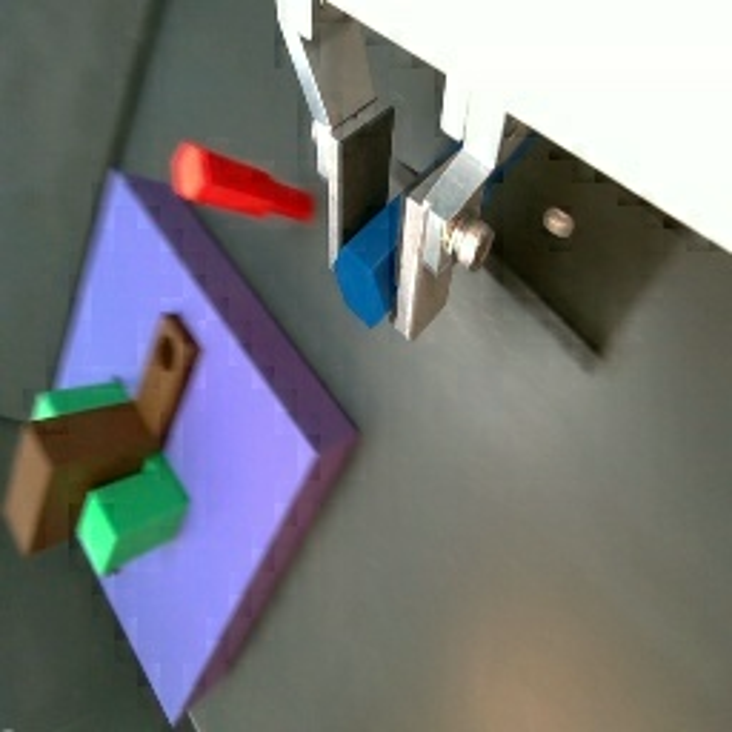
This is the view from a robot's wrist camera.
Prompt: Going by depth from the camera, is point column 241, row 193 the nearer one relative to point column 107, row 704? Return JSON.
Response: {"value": true}

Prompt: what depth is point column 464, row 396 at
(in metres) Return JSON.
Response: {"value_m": 0.27}

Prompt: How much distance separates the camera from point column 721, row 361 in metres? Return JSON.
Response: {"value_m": 0.21}

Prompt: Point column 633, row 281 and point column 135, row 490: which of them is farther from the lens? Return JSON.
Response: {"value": "point column 135, row 490"}

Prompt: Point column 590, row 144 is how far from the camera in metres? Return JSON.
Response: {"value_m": 0.07}

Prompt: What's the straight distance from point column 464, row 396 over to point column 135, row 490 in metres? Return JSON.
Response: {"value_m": 0.22}

